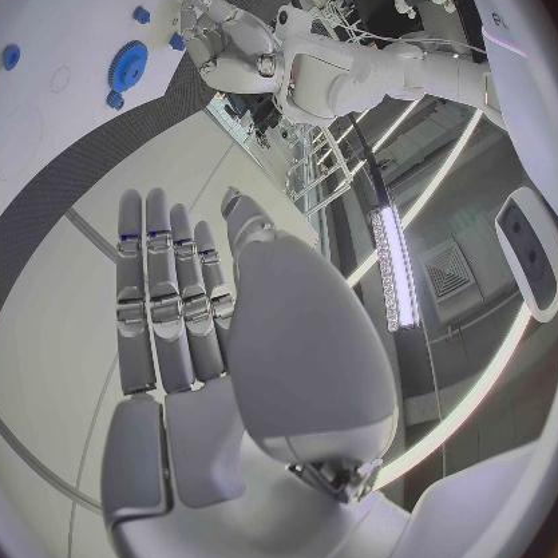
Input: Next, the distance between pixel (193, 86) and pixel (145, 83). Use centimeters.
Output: 24.4 centimeters
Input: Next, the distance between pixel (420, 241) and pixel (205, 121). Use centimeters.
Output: 302.1 centimeters
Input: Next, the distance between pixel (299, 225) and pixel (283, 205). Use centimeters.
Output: 21.6 centimeters
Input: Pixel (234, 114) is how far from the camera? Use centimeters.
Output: 165.0 centimeters
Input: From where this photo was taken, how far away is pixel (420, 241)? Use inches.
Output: 90.8 inches
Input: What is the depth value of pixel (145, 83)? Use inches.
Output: 7.0 inches
